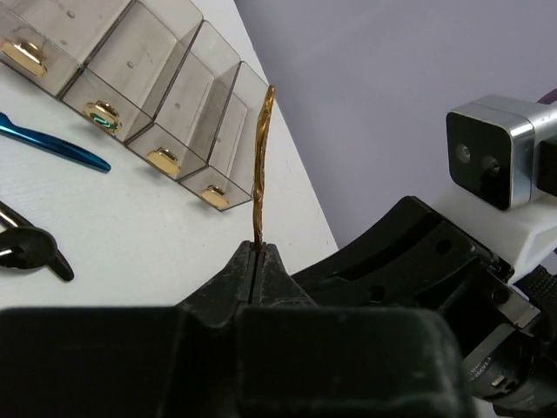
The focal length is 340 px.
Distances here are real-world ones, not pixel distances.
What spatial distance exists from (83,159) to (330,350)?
38.7 cm

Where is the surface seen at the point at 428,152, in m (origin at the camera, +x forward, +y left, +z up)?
(0.632, -0.291, 0.111)

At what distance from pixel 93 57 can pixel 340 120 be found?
0.460 meters

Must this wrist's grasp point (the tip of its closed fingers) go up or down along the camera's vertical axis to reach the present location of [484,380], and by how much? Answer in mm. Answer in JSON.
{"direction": "down", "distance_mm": 64}

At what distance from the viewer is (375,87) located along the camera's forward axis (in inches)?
25.29

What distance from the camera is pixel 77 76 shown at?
0.324m

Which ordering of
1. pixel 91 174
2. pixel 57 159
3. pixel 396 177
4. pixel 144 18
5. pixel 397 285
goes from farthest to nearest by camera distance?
pixel 396 177
pixel 144 18
pixel 91 174
pixel 57 159
pixel 397 285

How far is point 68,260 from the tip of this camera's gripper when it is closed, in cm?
25.9

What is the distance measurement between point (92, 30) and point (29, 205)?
0.764 ft

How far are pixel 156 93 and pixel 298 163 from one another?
325 millimetres

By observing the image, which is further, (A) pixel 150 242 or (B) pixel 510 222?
(A) pixel 150 242

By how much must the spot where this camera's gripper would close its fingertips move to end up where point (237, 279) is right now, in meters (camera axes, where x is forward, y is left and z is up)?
(-0.050, 0.005, -0.003)

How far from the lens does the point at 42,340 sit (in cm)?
3.2

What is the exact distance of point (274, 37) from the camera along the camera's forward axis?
2.331 feet

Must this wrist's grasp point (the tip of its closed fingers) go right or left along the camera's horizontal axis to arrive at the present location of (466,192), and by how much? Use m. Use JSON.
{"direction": "right", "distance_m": 0.102}

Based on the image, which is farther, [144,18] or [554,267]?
[554,267]

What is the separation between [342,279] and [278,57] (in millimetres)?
668

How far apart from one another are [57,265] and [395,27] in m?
0.625

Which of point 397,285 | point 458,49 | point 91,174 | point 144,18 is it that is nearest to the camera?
point 397,285

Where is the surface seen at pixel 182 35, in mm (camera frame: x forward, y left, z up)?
(515, 136, 269)

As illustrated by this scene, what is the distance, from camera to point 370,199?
0.718 m

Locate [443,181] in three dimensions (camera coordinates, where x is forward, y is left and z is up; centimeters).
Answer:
(63.6, -32.1, 5.8)

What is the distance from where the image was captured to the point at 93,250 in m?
0.344

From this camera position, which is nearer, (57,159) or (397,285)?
(397,285)

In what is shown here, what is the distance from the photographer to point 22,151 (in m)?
0.318

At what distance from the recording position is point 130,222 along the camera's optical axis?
383 mm

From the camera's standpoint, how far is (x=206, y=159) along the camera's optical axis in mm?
426
